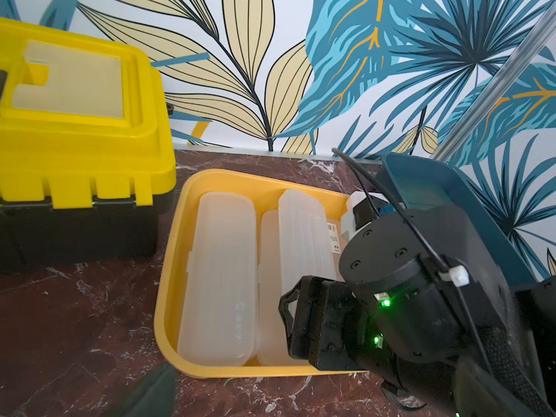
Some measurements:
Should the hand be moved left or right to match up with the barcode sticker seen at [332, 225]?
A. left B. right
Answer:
B
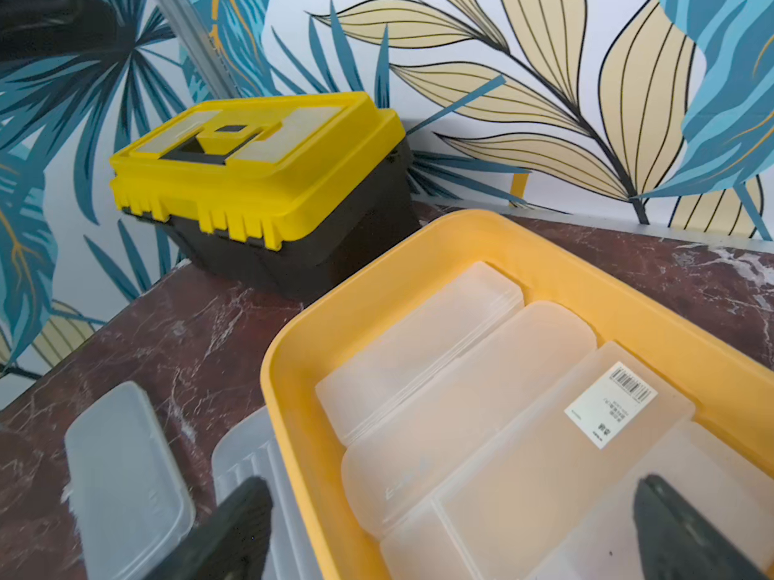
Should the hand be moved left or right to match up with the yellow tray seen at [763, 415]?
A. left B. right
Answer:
B
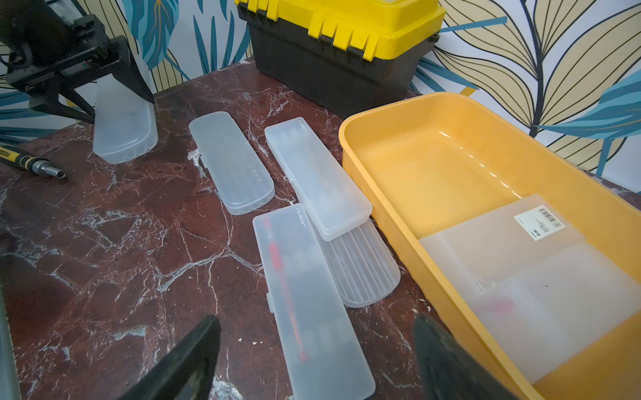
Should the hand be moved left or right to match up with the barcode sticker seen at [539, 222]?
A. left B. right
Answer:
B
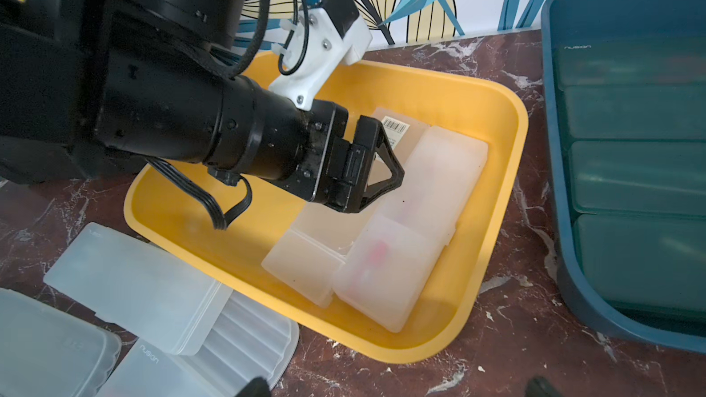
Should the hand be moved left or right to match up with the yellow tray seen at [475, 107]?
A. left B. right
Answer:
B
